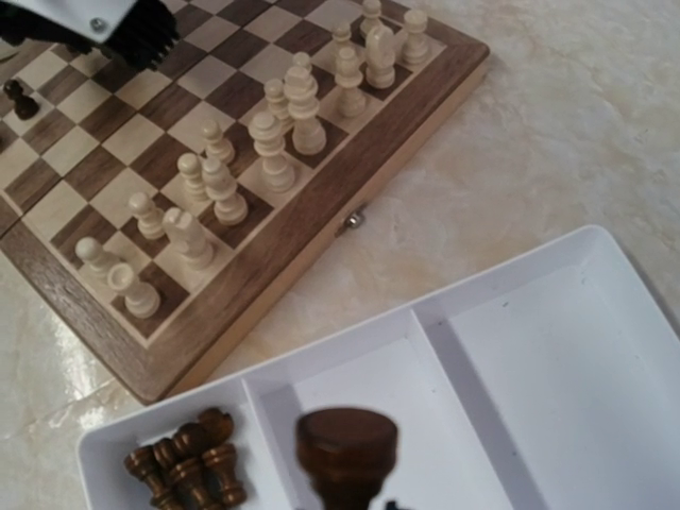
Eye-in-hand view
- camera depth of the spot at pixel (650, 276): 270 mm
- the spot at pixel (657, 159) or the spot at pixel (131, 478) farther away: the spot at pixel (657, 159)
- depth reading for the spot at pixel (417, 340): 245 mm
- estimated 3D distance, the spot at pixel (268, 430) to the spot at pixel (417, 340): 79 mm
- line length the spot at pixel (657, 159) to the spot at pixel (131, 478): 345 mm
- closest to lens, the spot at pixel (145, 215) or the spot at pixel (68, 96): the spot at pixel (145, 215)
